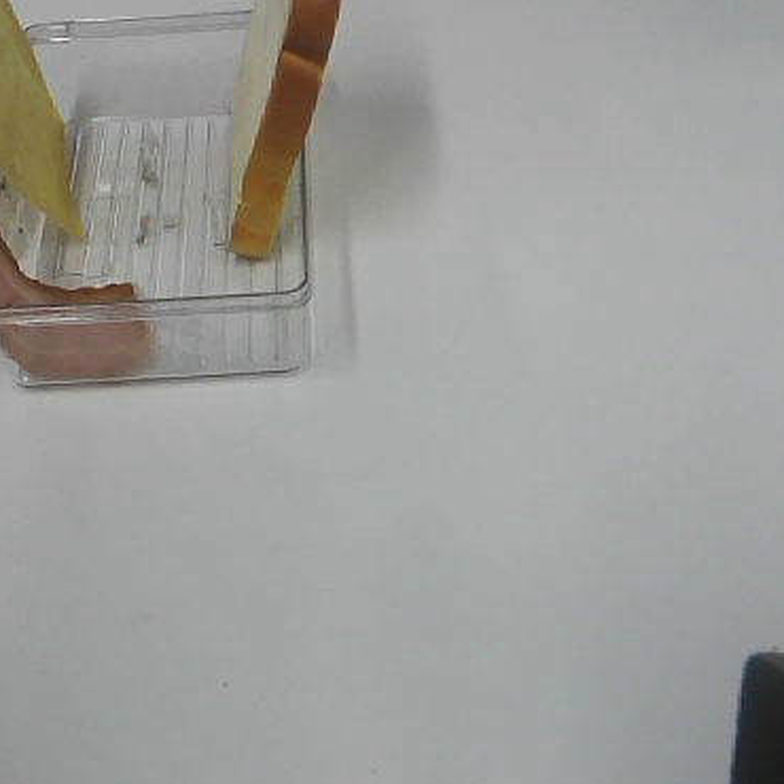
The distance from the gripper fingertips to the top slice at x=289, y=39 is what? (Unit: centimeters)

33.1 centimeters

